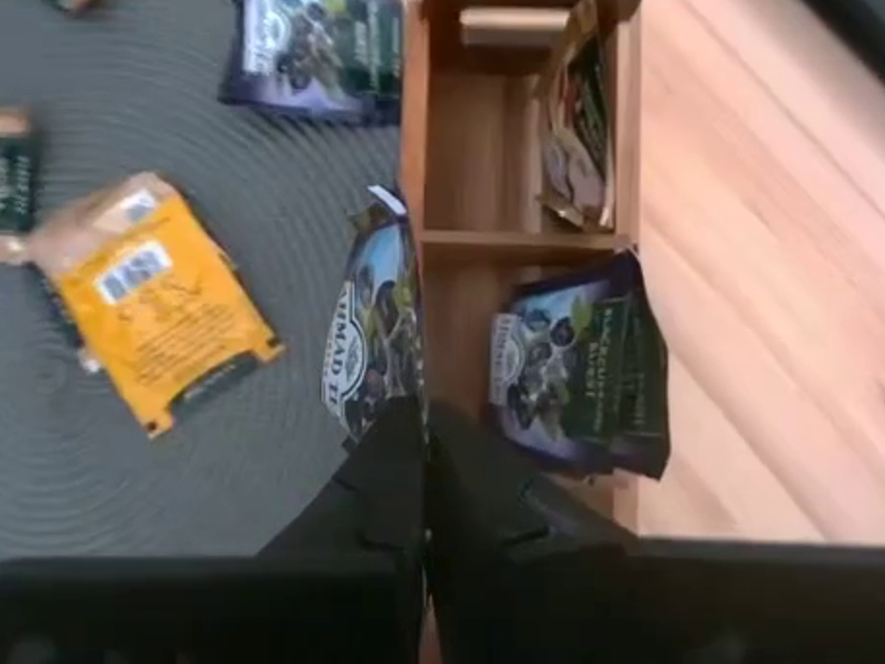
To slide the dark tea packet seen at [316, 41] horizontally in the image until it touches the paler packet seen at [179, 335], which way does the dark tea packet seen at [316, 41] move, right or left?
left
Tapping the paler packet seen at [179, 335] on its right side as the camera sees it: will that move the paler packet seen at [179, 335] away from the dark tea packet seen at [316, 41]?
yes
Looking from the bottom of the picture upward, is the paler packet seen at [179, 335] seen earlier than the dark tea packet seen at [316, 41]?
yes
